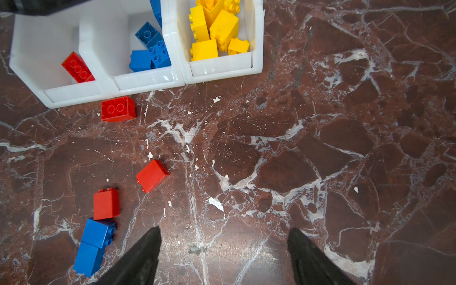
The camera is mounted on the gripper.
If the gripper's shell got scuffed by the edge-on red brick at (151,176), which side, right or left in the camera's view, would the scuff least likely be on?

right

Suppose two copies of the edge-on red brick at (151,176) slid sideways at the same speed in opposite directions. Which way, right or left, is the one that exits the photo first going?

left

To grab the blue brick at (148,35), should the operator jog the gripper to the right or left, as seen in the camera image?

left

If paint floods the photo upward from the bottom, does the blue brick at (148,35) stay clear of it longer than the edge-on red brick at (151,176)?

yes

